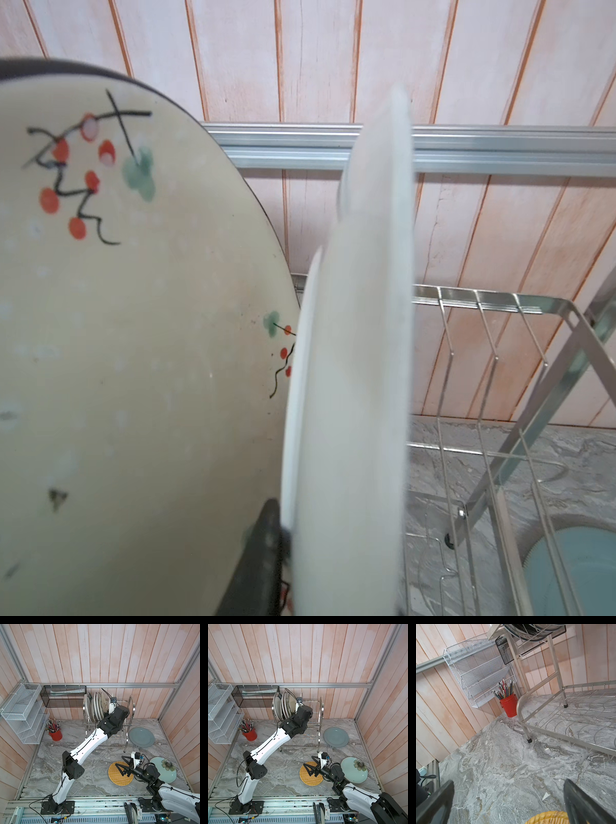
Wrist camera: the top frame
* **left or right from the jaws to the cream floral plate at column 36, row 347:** left
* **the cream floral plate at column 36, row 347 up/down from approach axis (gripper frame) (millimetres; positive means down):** -47
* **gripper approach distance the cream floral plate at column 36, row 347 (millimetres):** 7
